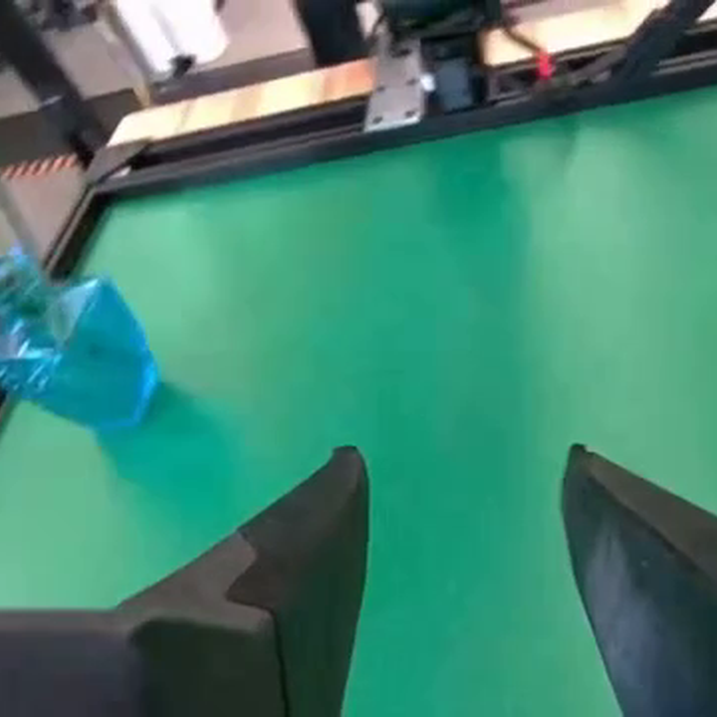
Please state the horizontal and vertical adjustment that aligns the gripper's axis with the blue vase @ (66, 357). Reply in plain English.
To center the blue vase @ (66, 357) on the tool axis, the gripper moves 21 centimetres left and 7 centimetres down.
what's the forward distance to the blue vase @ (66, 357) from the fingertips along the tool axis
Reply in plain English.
The approach-axis offset between the TCP and the blue vase @ (66, 357) is 26 centimetres.
